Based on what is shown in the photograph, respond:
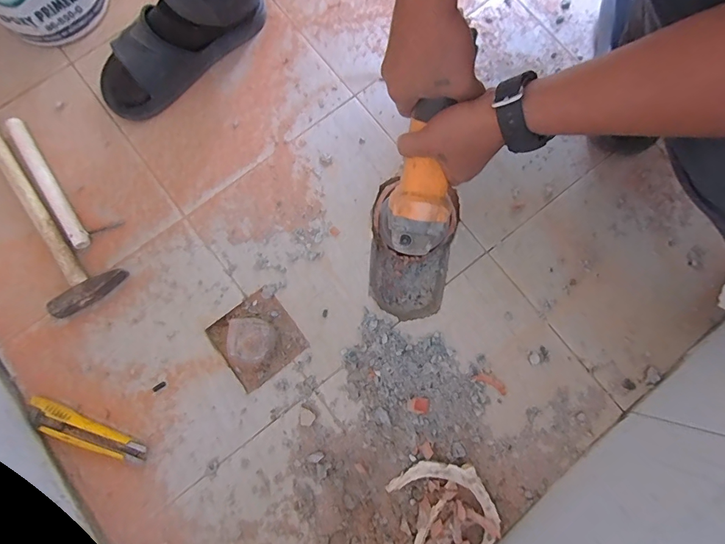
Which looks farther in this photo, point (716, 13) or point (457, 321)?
point (457, 321)

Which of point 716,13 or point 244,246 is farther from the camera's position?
point 244,246

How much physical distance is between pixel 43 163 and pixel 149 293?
24.8 cm

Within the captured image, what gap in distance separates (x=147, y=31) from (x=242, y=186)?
24.0 centimetres

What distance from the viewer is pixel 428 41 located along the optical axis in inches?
13.44

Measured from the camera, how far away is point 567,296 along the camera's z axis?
0.549 meters

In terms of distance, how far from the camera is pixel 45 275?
1.806 ft

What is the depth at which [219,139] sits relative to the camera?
1.924 ft

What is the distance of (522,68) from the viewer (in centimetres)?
61.5

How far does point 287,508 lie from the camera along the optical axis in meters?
0.505

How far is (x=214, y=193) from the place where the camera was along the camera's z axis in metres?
0.572

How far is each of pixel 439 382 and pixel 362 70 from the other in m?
0.468

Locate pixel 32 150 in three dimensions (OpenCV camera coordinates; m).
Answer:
(-0.474, -0.175, 0.575)

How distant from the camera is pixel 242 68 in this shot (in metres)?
0.609

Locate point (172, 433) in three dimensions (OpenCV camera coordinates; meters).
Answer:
(-0.246, 0.210, 0.519)

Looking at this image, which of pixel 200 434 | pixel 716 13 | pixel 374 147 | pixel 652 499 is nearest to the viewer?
pixel 716 13

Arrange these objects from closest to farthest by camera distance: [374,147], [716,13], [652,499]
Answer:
[716,13]
[652,499]
[374,147]

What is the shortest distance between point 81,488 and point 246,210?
41.7cm

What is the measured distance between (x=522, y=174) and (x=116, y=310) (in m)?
0.603

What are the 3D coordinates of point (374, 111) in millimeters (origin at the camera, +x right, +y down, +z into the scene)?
(17, -238, 595)

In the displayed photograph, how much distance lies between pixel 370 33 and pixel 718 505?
0.689 meters

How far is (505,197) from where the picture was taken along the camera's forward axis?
0.576 metres
